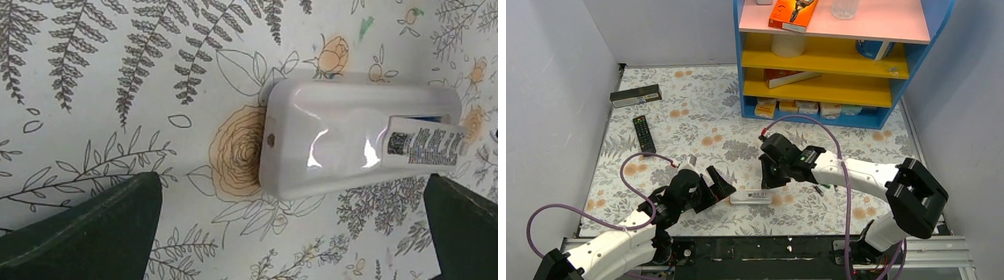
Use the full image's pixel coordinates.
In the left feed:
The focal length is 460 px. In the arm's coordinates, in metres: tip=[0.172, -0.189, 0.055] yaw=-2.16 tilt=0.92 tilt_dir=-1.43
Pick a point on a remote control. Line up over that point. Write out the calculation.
Remote control: pixel (341, 139)
Going straight down, the gripper lands at: (224, 155)
Gap right in the image ≈ 0.041 m
Gap up in the image ≈ 0.003 m
Image right, in the arm's axes = (cos(yaw), sin(yaw)) = (cos(-2.16), sin(-2.16)) = (-0.556, -0.831)
Image up, in the arm's axes = (-sin(yaw), cos(yaw)) = (0.831, -0.556)
Move = gap right × image right + gap up × image up = 0.041 × (-0.556, -0.831) + 0.003 × (0.831, -0.556) = (-0.020, -0.036) m
New position = tip + move = (0.172, -0.189) + (-0.020, -0.036) = (0.152, -0.225) m
Length of the move = √((-0.020)² + (-0.036)²) = 0.041 m
Lined up already (within 0.02 m)? 0.041 ≥ 0.02, so no
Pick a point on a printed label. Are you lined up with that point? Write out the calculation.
Printed label: pixel (424, 145)
Going straight down, the gripper lands at: (224, 155)
Gap right in the image ≈ 0.094 m
Gap up in the image ≈ -0.011 m (measured parallel to the ground, though from here the point appears above the landing spot)
Image right, in the arm's axes = (cos(yaw), sin(yaw)) = (cos(-2.16), sin(-2.16)) = (-0.556, -0.831)
Image up, in the arm's axes = (-sin(yaw), cos(yaw)) = (0.831, -0.556)
Move = gap right × image right + gap up × image up = 0.094 × (-0.556, -0.831) + (-0.011) × (0.831, -0.556) = (-0.061, -0.072) m
New position = tip + move = (0.172, -0.189) + (-0.061, -0.072) = (0.111, -0.261) m
Length of the move = √((-0.061)² + (-0.072)²) = 0.094 m
Lined up (within 0.02 m)? 0.094 ≥ 0.02, so no
